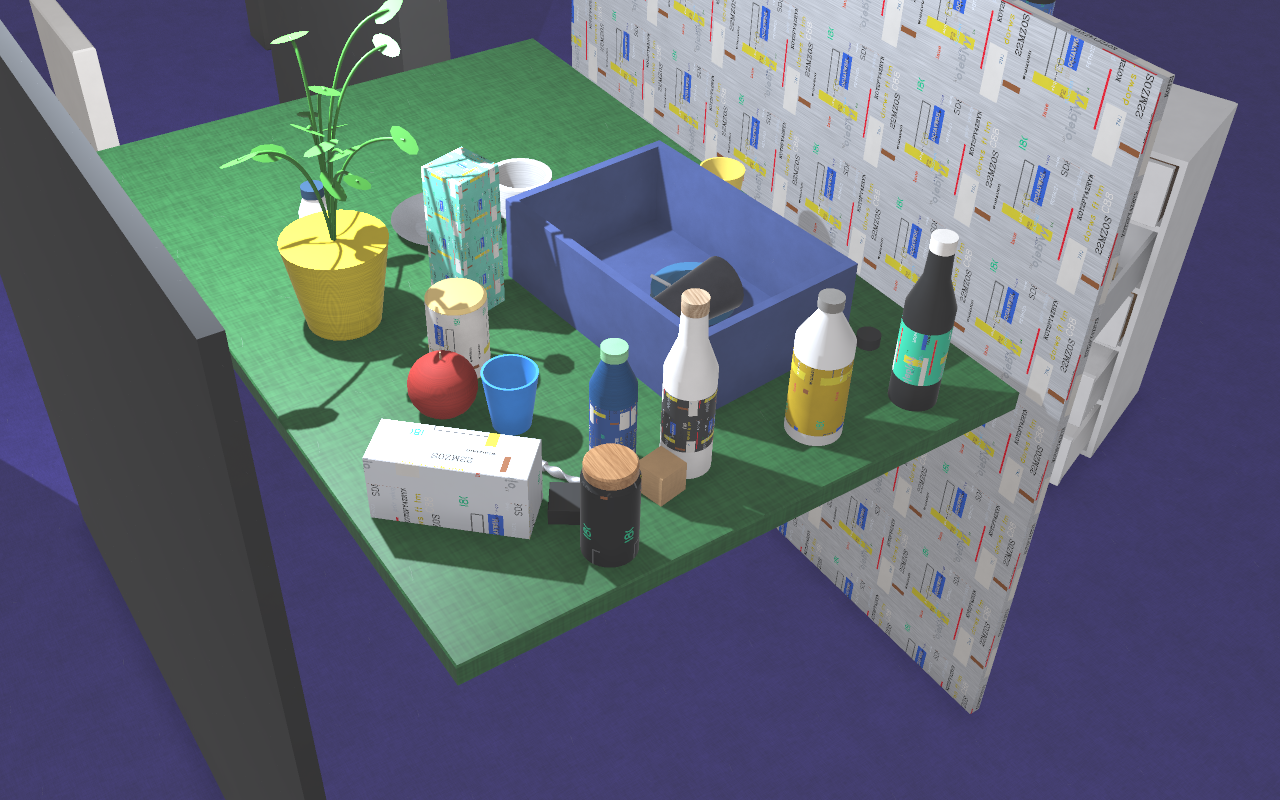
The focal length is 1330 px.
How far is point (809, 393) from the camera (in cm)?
150.6
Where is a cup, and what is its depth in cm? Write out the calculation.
Pixel: (510, 392)
Opposite edges: (485, 395), (535, 395)
Apparent size = 535 - 485 = 50 px
Physical size ~ 5.6 cm
Depth = focal length * physical size / apparent size = 1330 * 5.6 / 50 = 149.0 cm
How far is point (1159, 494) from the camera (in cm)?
252.5
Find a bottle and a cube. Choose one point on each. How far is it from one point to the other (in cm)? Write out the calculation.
Bottle: at (926, 329), depth ~ 152.7 cm
Cube: at (662, 475), depth ~ 144.8 cm
Offset in the image plane ~ 34.5 cm
Depth offset = 152.7 - 144.8 = 7.9 cm
Straight-line distance = sqrt(offset in the image plane**2 + depth offset**2) = sqrt(34.5**2 + 7.9**2) = 35.4 cm
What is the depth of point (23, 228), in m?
1.556
